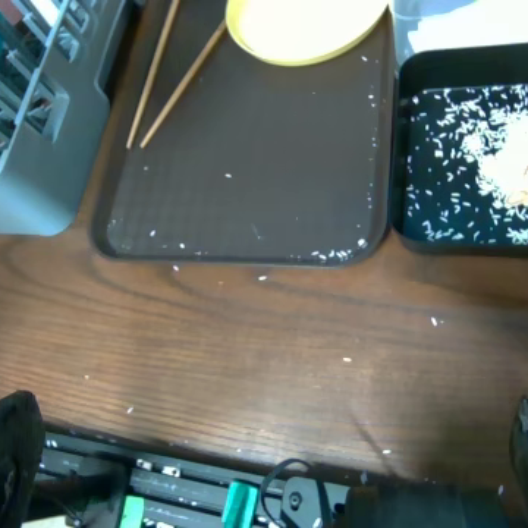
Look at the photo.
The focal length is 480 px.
For alignment with the black tray @ column 471, row 82, how should the TCP move across and up or down in its own frame? No need to be exact. Spell it out.
right by eighteen centimetres, then up by four centimetres
Please report the distance between the lens and the black tray @ column 471, row 82. No need to be exact. Spell it out.
forty-three centimetres
